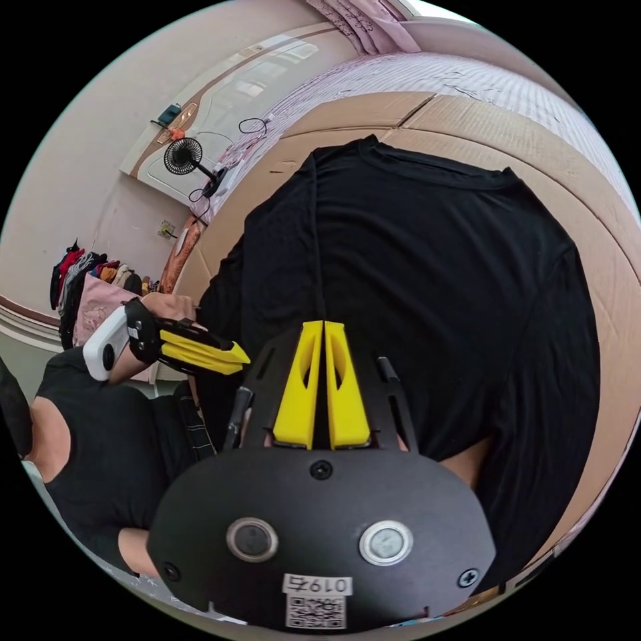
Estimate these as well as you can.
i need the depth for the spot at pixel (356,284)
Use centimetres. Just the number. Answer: 25.2
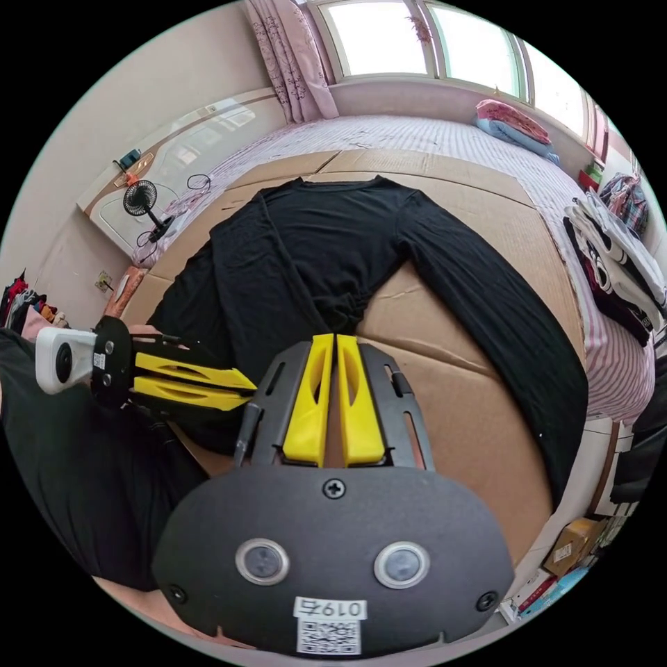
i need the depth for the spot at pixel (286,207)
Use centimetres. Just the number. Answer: 50.0
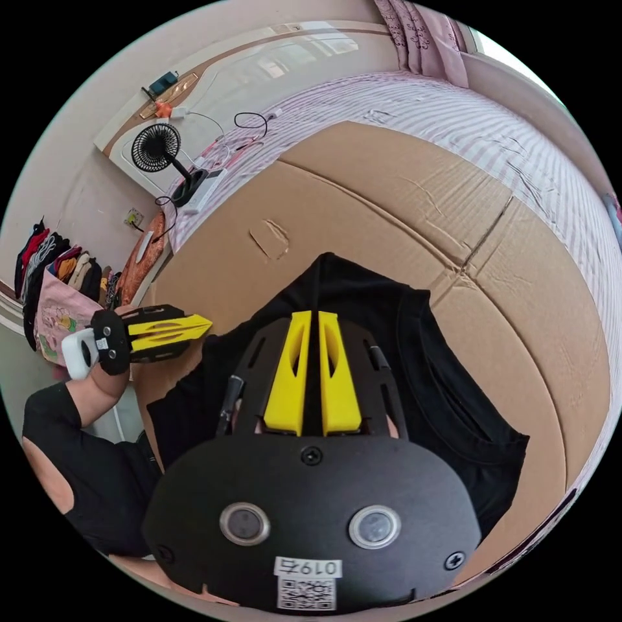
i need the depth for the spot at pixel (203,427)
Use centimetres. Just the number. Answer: 28.3
